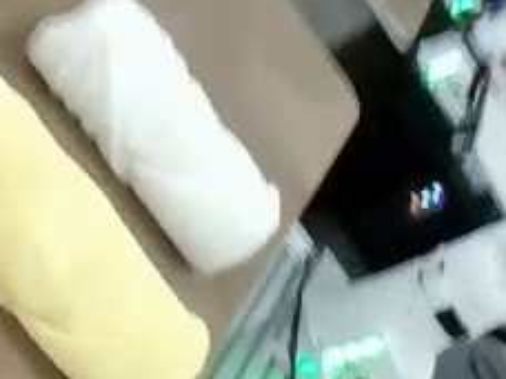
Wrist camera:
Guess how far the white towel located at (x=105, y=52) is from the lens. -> That's 50.7 cm.
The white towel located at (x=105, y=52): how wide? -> 7.9 cm wide.
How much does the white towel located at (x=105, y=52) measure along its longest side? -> It's 20.6 cm long.
